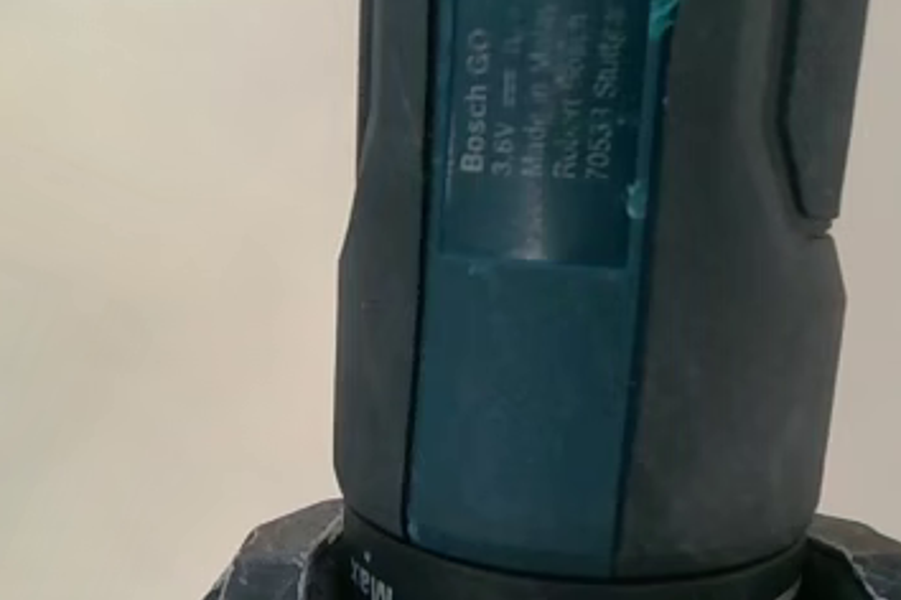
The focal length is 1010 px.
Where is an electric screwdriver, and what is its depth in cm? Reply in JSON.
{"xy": [614, 1], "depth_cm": 6.0}
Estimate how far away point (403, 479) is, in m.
0.071
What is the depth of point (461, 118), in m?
0.064
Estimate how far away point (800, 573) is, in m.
0.079
